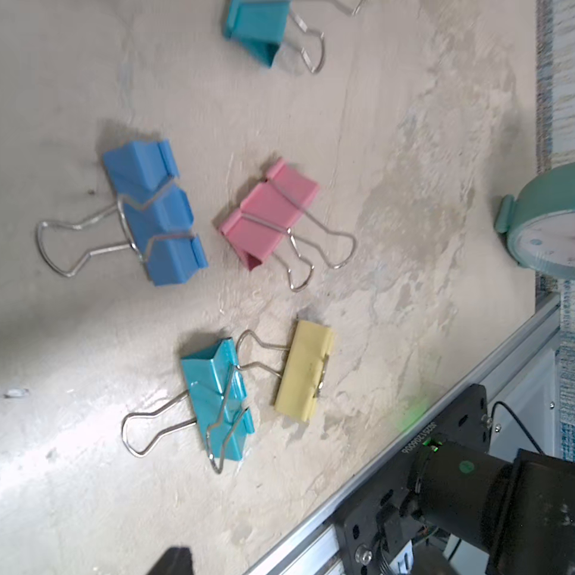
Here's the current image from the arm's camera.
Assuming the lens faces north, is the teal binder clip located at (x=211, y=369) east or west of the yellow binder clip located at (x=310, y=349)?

west

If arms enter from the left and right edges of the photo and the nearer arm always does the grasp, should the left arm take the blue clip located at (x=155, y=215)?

yes

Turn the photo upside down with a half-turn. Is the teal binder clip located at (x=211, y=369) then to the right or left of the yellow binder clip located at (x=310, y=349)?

right

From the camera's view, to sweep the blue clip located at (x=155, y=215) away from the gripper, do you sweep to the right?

no

